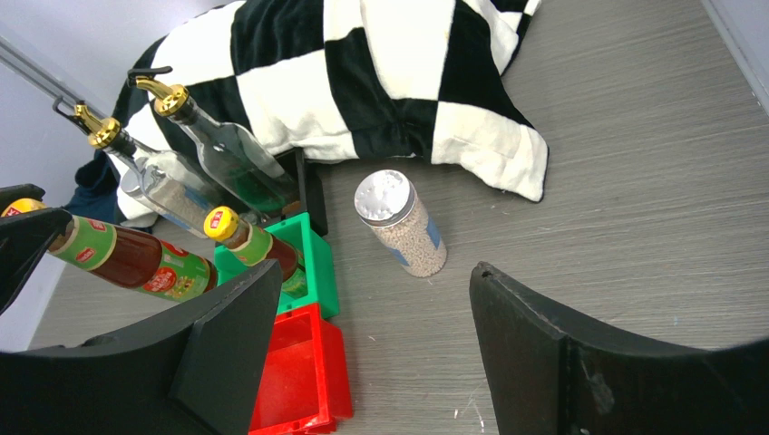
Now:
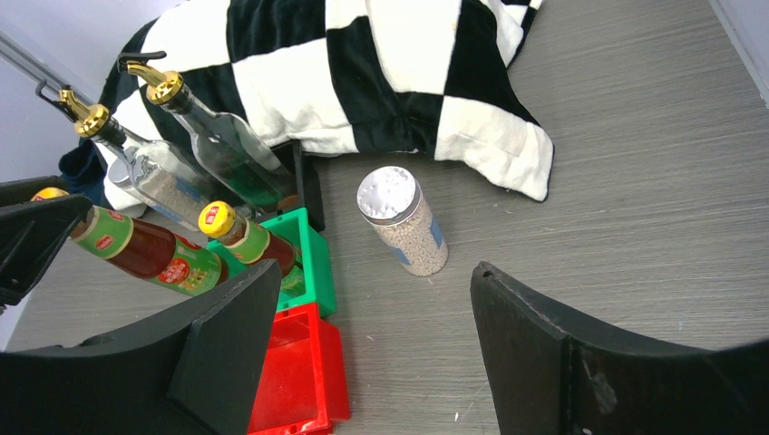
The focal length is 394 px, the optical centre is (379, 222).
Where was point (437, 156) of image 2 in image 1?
[434, 160]
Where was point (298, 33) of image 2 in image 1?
[298, 46]
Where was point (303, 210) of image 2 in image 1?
[305, 215]
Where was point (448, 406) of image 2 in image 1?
[448, 403]
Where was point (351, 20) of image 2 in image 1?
[347, 31]
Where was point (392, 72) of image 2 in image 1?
[388, 80]
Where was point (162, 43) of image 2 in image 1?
[170, 58]
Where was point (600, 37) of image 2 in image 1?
[594, 41]
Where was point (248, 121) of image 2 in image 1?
[252, 131]
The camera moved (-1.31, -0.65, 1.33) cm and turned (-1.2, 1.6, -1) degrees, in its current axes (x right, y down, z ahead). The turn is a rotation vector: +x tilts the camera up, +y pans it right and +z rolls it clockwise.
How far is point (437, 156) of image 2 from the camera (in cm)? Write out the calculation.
In image 1: (434, 160)
Lens distortion: small
Corrected for the turn = (434, 160) rotated by (1.2, -1.6, 1) degrees = (424, 153)
Shift in x = 424 - 437 = -13 px
Pixels from centre = 424 - 379 = 45 px
Depth = (focal length * move right - pixels from centre * move ahead) / shift = (394 * (-1.31) - 45 * 1.33) / (-13) = (-516.14 - 59.85) / (-13) = -575.99 / (-13) = 44.3 cm
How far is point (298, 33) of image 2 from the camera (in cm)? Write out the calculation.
In image 1: (298, 46)
Lens distortion: small
Corrected for the turn = (298, 46) rotated by (1.2, -1.6, 1) degrees = (289, 33)
Shift in x = 289 - 298 = -9 px, too small to triangulate
Estimated depth ~ 45.2 cm
